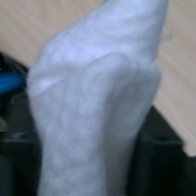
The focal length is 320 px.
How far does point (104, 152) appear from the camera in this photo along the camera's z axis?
0.269 feet

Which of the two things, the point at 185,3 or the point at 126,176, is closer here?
the point at 126,176

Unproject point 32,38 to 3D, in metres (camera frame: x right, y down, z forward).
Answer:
(-0.050, -0.045, 0.236)

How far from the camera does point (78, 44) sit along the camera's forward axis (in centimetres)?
8.2

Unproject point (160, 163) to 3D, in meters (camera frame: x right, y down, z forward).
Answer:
(0.014, 0.015, 0.077)

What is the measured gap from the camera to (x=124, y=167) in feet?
0.278

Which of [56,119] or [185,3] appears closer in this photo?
[56,119]

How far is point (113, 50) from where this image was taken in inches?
3.17

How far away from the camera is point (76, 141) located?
0.234 feet

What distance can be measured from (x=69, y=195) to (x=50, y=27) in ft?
0.636

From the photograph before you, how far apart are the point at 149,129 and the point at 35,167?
30 mm

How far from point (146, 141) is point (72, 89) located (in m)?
0.021

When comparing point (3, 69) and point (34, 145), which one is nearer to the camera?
point (34, 145)

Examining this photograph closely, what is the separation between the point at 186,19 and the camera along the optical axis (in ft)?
0.898

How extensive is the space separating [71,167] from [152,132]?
2.3 cm

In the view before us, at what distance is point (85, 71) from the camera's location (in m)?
0.076

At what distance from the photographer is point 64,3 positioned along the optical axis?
0.872ft
